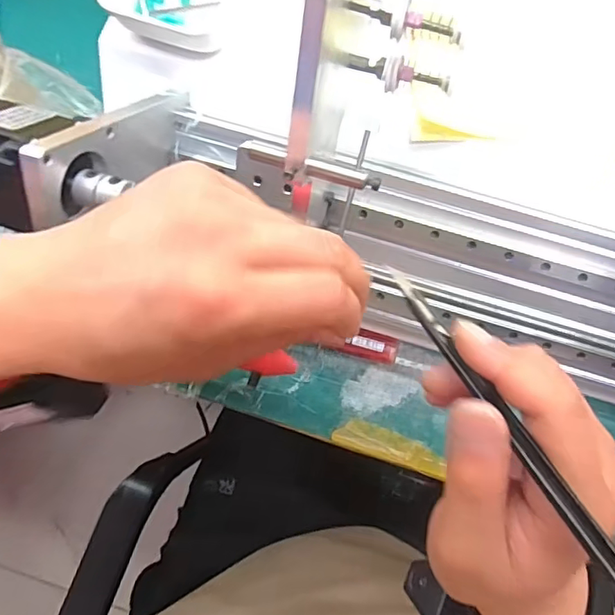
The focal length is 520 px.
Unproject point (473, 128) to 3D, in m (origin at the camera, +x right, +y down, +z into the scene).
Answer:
(0.112, -0.120, 0.330)

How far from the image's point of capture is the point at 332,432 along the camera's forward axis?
42.3 cm

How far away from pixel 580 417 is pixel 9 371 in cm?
22.0

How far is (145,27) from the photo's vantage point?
0.353 meters

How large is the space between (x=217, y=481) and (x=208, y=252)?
1.433ft

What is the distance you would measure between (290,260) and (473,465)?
10.2cm

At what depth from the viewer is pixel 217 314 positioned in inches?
7.54

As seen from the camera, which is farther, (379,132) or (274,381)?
(274,381)

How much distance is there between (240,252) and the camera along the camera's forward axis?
0.641 feet

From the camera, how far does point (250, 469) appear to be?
572 mm

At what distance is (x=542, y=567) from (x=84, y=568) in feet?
1.533

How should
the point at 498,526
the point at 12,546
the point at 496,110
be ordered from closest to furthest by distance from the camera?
the point at 498,526 → the point at 496,110 → the point at 12,546

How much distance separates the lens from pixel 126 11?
1.137ft

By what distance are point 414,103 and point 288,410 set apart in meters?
0.255

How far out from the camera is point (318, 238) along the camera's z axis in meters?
0.211

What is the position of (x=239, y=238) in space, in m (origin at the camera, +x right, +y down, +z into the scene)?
(-0.024, -0.026, 0.197)

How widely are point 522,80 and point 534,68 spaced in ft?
0.041

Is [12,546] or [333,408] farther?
[12,546]

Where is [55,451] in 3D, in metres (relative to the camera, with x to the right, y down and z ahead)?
(-0.524, 0.303, 1.203)

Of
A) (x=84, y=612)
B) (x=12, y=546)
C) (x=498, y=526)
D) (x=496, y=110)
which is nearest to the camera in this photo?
(x=498, y=526)

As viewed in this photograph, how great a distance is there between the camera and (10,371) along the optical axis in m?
0.225

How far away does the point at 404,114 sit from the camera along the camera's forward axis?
32.5 centimetres

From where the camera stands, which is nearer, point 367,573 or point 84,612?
point 367,573
